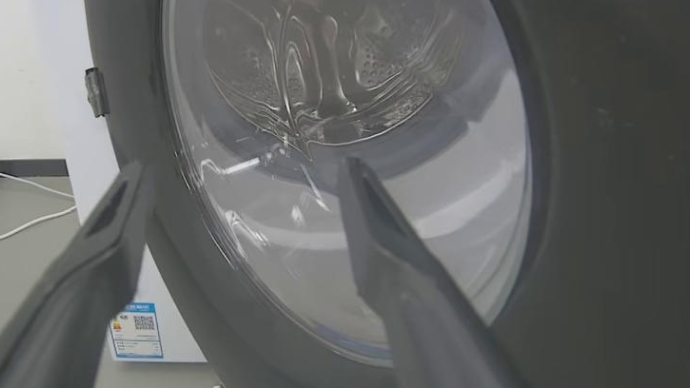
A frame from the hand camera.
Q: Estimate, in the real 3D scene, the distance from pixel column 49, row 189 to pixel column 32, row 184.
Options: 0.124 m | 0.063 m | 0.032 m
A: 0.063 m
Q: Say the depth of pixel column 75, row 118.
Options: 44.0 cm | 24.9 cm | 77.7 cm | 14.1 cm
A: 44.0 cm
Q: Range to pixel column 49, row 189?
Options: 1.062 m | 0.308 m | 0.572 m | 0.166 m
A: 1.062 m
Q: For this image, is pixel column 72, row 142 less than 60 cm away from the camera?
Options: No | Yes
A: Yes
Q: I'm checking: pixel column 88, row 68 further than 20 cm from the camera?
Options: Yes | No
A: Yes
